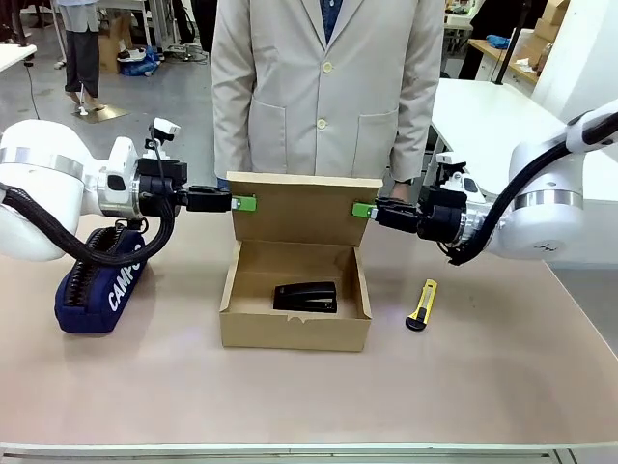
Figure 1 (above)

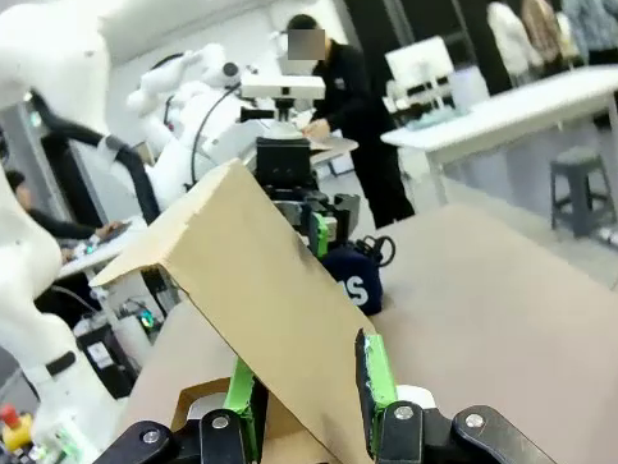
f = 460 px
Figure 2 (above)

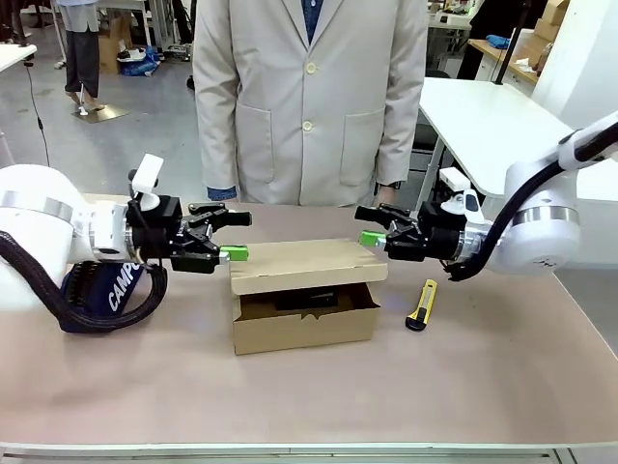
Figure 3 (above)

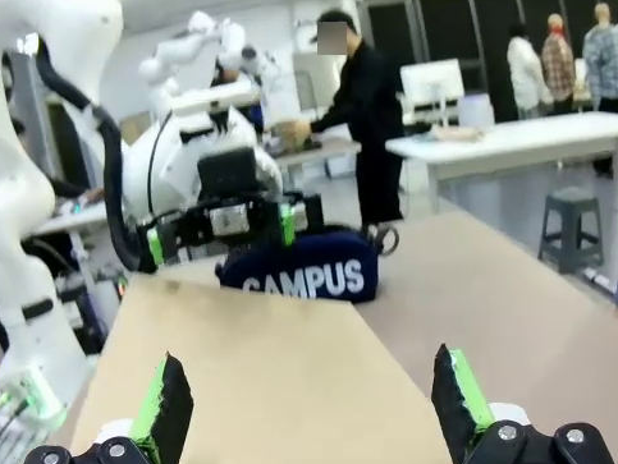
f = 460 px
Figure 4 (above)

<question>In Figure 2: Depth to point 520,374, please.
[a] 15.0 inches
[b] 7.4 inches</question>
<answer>[a] 15.0 inches</answer>
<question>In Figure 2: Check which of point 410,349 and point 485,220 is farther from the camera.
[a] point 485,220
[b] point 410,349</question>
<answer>[a] point 485,220</answer>
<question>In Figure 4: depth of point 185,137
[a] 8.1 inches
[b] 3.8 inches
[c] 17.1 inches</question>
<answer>[c] 17.1 inches</answer>
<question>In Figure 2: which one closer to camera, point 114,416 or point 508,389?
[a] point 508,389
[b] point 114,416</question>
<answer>[a] point 508,389</answer>
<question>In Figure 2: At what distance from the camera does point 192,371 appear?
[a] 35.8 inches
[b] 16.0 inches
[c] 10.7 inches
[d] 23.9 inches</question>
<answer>[d] 23.9 inches</answer>
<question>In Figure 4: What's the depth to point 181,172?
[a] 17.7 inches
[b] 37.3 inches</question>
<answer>[a] 17.7 inches</answer>
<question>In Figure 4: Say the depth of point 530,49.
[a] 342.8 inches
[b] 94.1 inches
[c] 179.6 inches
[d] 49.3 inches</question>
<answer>[c] 179.6 inches</answer>
